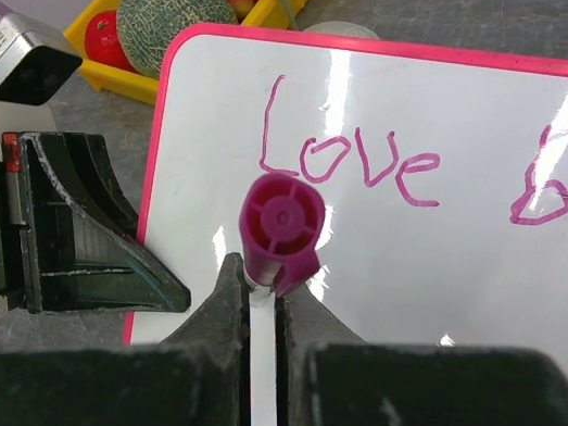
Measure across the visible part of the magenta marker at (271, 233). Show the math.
Actual size ≈ 1.1 cm
Opposite edges: (240, 231), (317, 238)
Apparent size = √((317 − 240)² + (238 − 231)²) = 77 px
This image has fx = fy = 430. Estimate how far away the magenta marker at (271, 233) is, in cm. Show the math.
Distance from the camera = focal length × actual size / apparent size = 430 × 1.1 / 77 = 6.1 cm
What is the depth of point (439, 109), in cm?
17.4
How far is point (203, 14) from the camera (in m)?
0.38
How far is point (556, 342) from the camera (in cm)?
16.1
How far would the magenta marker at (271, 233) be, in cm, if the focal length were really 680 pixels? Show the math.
Distance from the camera = focal length × actual size / apparent size = 680 × 1.1 / 77 = 9.7 cm
